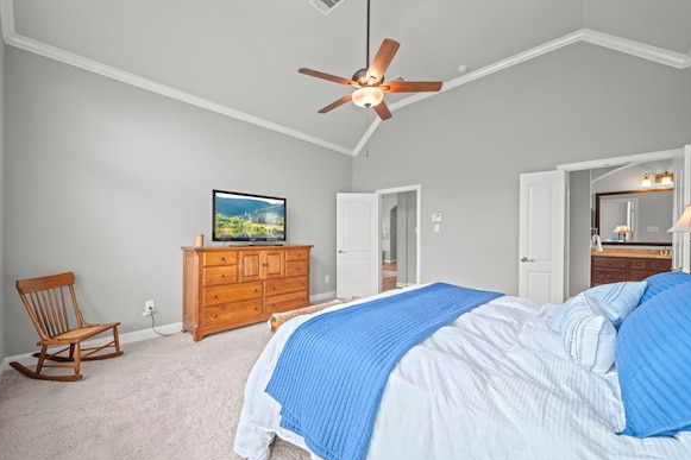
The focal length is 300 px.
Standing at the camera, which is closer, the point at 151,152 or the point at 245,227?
the point at 151,152

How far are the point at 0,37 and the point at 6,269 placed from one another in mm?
1887

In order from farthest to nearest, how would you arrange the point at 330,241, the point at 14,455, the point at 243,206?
the point at 330,241, the point at 243,206, the point at 14,455

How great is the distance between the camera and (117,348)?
275 centimetres

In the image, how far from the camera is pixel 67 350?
2774mm

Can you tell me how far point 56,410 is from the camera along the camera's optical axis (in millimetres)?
1923

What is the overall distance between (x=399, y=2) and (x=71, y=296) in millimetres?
4208

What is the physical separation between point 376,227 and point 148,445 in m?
4.26

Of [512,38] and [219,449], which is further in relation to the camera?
[512,38]

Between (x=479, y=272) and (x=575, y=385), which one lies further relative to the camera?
(x=479, y=272)

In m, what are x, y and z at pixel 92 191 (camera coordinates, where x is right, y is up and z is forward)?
(-2.53, 0.38, 2.94)

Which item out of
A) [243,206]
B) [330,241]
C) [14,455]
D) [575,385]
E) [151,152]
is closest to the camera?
[575,385]

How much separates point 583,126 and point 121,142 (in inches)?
202

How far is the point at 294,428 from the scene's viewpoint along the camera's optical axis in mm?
1355

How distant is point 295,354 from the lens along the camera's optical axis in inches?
57.4

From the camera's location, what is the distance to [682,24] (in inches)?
101

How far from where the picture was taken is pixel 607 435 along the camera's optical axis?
0.81 m

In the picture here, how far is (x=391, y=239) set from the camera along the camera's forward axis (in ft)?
35.8

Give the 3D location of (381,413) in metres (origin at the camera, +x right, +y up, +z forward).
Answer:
(0.13, -0.69, 1.10)

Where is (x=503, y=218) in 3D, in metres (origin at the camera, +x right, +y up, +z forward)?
(2.11, 0.15, 3.98)

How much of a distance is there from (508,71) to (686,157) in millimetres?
2133

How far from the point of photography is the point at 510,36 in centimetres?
347

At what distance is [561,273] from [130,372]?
14.9ft
